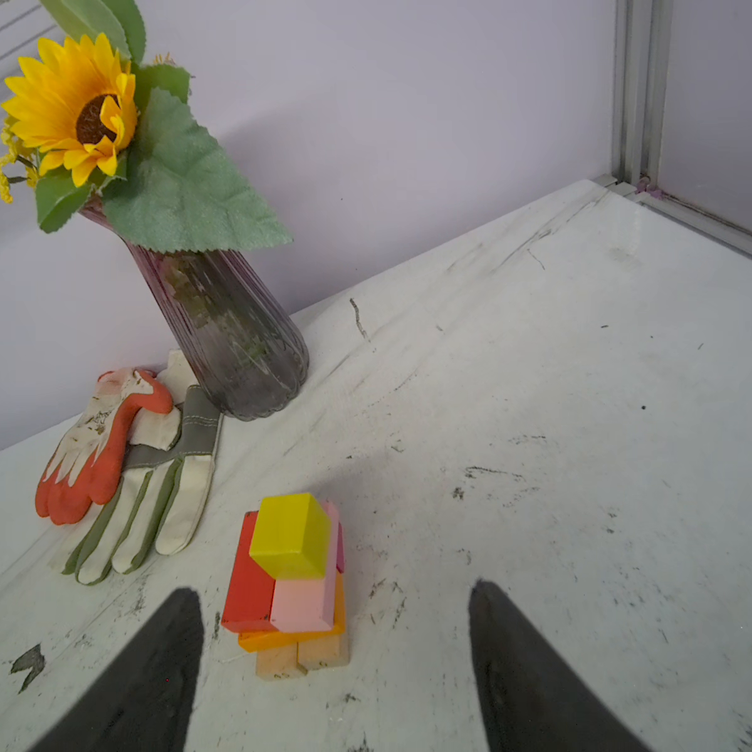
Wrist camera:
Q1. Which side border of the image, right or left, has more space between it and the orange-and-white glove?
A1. Right.

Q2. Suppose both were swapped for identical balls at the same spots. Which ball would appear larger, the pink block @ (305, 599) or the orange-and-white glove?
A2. The pink block.

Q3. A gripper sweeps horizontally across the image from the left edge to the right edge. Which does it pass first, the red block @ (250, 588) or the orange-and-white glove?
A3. The orange-and-white glove.

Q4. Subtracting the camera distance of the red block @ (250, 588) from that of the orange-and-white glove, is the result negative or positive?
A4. Positive.

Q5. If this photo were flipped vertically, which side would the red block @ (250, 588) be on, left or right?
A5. Left.

